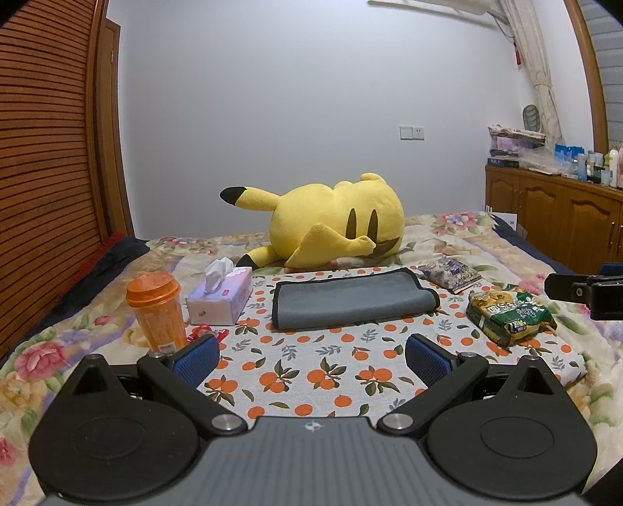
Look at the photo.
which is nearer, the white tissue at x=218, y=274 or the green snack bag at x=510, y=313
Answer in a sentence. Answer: It looks like the green snack bag is nearer.
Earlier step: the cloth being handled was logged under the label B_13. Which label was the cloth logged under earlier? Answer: The cloth was logged under the label B_13.
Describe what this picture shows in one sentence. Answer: A black gripper reaches over a bed with a floral bedspread, where a yellow plush toy lies behind an orange-patterned cloth holding a folded grey cloth, a tissue box, an orange-lidded cup and some packets.
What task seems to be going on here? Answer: Handling or folding a grey cloth
